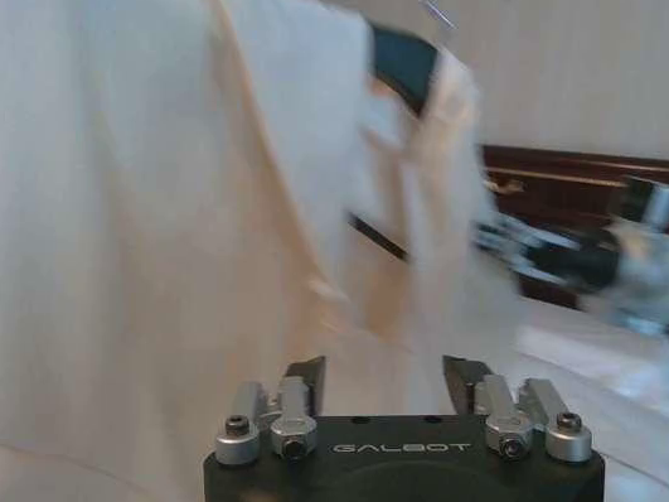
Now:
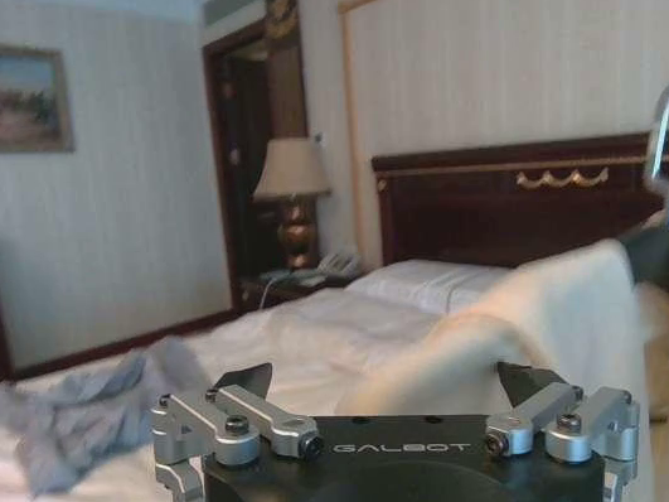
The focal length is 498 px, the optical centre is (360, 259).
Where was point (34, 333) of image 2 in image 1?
out of view
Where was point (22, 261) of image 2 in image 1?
out of view
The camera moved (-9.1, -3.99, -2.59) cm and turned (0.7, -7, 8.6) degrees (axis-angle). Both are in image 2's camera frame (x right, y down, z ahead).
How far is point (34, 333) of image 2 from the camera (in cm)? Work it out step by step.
Match in image 1: out of view, so can't triangulate
Estimated depth ~ 307.4 cm
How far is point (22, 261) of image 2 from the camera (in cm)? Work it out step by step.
Match in image 1: out of view, so can't triangulate
Estimated depth ~ 300.5 cm
